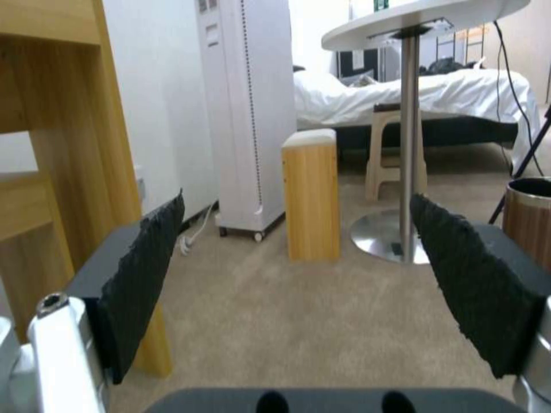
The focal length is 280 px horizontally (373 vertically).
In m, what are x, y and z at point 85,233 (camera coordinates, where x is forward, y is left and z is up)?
(0.772, 0.538, -0.062)

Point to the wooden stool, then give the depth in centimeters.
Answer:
(310, 195), 117.0 centimeters

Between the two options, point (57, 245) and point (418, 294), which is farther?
point (418, 294)

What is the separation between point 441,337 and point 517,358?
818 mm

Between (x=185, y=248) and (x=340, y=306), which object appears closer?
(x=340, y=306)

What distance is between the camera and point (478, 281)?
0.086 metres

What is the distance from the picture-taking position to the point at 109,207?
2.294ft

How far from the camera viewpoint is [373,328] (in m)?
0.820

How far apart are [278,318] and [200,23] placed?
108.6 cm

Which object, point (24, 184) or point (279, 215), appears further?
point (279, 215)

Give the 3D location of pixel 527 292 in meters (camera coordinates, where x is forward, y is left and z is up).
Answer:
(0.070, -0.064, -0.017)

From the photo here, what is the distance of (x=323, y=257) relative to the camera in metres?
1.209

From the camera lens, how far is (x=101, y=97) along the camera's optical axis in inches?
24.46

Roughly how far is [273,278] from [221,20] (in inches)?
35.28

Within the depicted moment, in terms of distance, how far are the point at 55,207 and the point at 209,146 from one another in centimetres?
132.8

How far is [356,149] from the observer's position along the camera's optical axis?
7.686 feet

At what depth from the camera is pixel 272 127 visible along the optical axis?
1474 millimetres

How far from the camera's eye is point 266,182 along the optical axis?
1463mm
